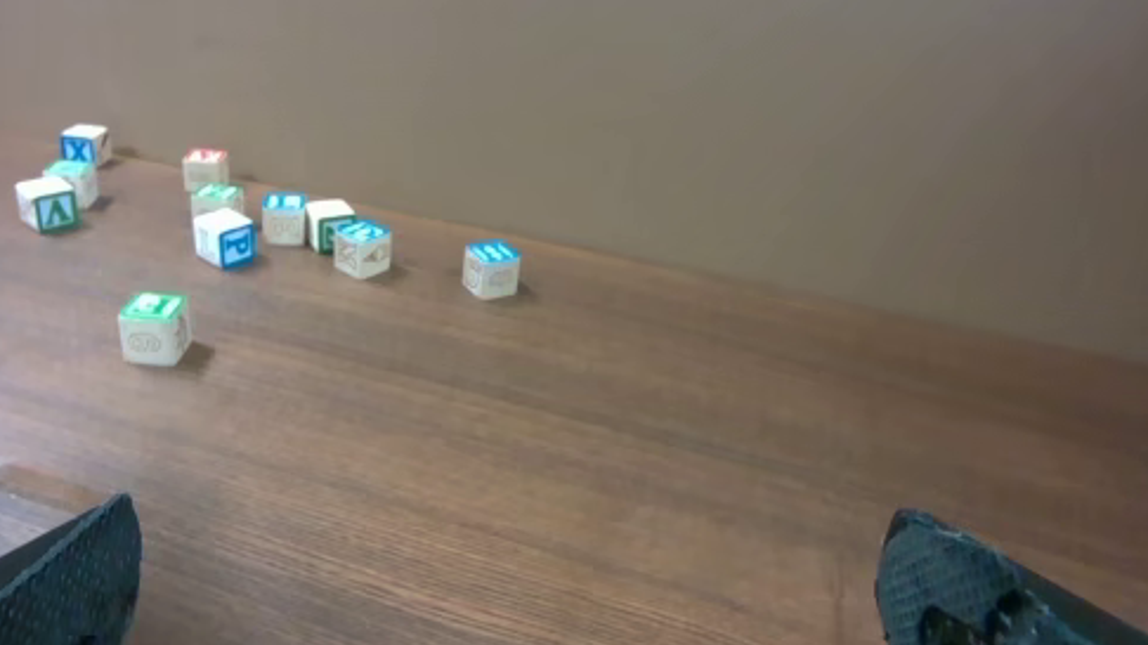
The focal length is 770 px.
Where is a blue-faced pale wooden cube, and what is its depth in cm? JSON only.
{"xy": [220, 230], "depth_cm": 54.0}
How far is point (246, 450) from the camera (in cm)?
38.0
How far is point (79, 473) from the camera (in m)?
0.353
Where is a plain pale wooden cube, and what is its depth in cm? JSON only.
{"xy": [152, 317], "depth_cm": 42.4}
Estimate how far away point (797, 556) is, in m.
0.356
